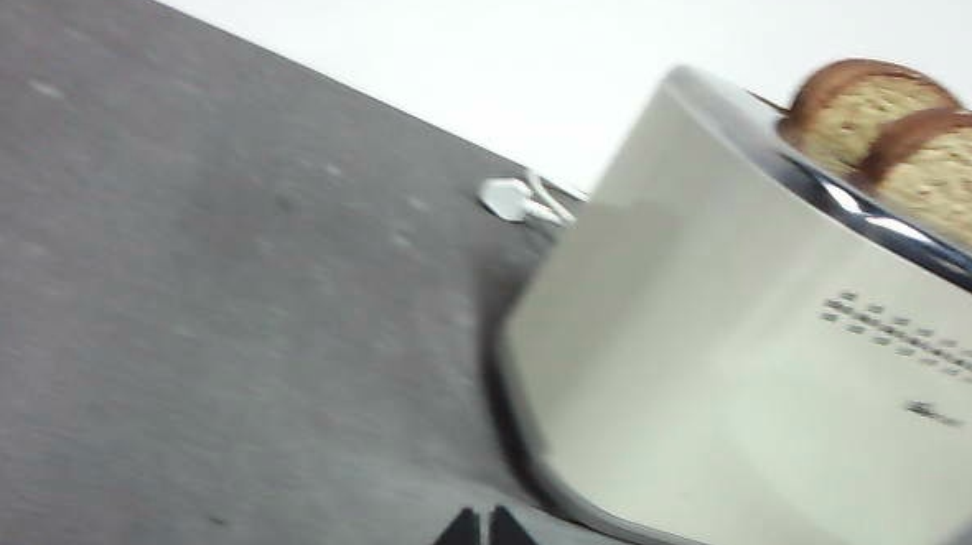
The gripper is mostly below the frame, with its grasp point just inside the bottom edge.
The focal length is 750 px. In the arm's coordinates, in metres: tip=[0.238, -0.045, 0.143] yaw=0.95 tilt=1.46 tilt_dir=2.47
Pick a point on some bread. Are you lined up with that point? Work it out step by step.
Bread: at (931, 162)
Going straight down, the gripper lands: below the image
Offset right in the image ≈ 0.151 m
Offset up in the image ≈ 0.200 m
Image right, in the arm's axes = (cos(yaw), sin(yaw)) = (cos(0.95), sin(0.95)) = (0.582, 0.813)
Image up, in the arm's axes = (-sin(yaw), cos(yaw)) = (-0.813, 0.582)
Move = offset right * image right + offset up * image up = 0.151 * (0.582, 0.813) + 0.200 * (-0.813, 0.582) = (-0.075, 0.239) m
New position = tip + move = (0.238, -0.045) + (-0.075, 0.239) = (0.163, 0.194) m
Length of the move = sqrt((-0.075)^2 + 0.239^2) = 0.250 m
Lined up (within 0.02 m)? 0.250 >= 0.02, so no
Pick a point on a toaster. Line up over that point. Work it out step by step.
Toaster: at (748, 367)
Going straight down, the gripper lands: below the image
Offset right in the image ≈ 0.111 m
Offset up in the image ≈ 0.151 m
Image right, in the arm's axes = (cos(yaw), sin(yaw)) = (cos(0.95), sin(0.95)) = (0.582, 0.813)
Image up, in the arm's axes = (-sin(yaw), cos(yaw)) = (-0.813, 0.582)
Move = offset right * image right + offset up * image up = 0.111 * (0.582, 0.813) + 0.151 * (-0.813, 0.582) = (-0.058, 0.178) m
New position = tip + move = (0.238, -0.045) + (-0.058, 0.178) = (0.180, 0.133) m
Length of the move = sqrt((-0.058)^2 + 0.178^2) = 0.187 m
Lined up before the move (within 0.02 m)? 0.187 >= 0.02, so no
